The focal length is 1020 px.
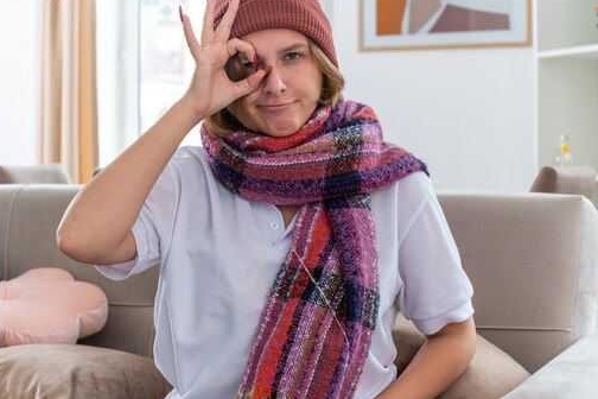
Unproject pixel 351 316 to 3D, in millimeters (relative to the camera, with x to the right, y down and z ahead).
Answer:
(78, 172, 1507)

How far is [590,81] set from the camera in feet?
12.7

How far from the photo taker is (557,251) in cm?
200

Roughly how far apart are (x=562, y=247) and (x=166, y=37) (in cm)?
345

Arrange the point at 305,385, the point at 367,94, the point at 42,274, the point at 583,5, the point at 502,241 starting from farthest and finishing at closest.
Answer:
the point at 367,94 > the point at 583,5 > the point at 42,274 > the point at 502,241 > the point at 305,385

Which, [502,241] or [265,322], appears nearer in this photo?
[265,322]

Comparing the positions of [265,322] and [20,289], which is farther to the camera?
[20,289]

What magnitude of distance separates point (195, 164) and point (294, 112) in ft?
0.60

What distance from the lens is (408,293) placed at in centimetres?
154

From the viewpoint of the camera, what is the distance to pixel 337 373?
149 cm

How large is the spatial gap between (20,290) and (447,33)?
2.82 m

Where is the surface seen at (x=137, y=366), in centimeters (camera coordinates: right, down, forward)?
(-32, 33, 202)

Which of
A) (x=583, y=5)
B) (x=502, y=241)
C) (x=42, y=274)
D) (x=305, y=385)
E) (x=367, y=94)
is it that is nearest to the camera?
(x=305, y=385)

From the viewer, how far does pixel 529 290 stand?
6.54 feet

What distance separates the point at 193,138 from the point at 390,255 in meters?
3.71

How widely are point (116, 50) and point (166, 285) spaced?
3606 millimetres

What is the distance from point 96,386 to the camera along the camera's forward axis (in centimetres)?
190

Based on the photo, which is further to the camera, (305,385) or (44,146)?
(44,146)

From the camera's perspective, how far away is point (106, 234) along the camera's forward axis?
4.75ft

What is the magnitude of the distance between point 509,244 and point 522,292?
0.33 ft

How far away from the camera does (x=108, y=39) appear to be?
4.93m

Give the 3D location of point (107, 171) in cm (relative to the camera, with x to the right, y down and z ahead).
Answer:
(-27, -4, 146)

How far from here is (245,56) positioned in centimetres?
155
